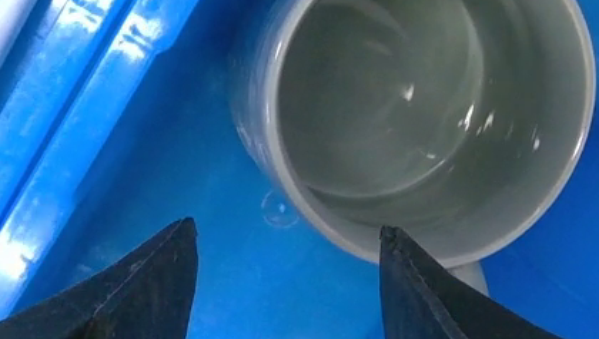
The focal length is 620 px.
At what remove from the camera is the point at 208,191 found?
0.801ft

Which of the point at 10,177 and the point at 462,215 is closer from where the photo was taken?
the point at 10,177

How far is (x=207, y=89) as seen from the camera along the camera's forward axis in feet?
0.773

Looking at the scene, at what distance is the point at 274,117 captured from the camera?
15.2cm

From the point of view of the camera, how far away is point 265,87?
151 mm

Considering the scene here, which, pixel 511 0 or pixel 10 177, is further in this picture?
pixel 511 0

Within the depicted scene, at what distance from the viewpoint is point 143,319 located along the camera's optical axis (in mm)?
102

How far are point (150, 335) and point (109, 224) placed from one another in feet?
0.472

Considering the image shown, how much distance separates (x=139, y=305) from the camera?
0.100 m

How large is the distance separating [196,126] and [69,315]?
0.155 m

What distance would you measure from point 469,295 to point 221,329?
178 mm

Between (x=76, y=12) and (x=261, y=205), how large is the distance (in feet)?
0.455

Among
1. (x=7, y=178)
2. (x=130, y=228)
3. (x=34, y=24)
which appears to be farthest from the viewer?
(x=130, y=228)

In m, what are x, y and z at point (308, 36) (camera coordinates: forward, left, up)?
(0.228, -0.003, 0.049)

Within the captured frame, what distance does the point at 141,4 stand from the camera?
0.122 metres

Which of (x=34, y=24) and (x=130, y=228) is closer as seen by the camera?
(x=34, y=24)

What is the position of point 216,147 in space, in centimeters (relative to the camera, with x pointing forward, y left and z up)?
(24.1, 3.2, 0.9)

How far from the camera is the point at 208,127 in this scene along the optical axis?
239 mm

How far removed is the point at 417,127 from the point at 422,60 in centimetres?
2.5

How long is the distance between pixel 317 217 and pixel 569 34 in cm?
8.2

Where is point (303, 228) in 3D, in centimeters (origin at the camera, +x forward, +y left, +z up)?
(25.2, -0.1, -2.4)

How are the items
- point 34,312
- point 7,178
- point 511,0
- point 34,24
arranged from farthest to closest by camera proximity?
point 34,24 > point 511,0 > point 7,178 > point 34,312

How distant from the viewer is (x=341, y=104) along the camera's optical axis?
0.236m
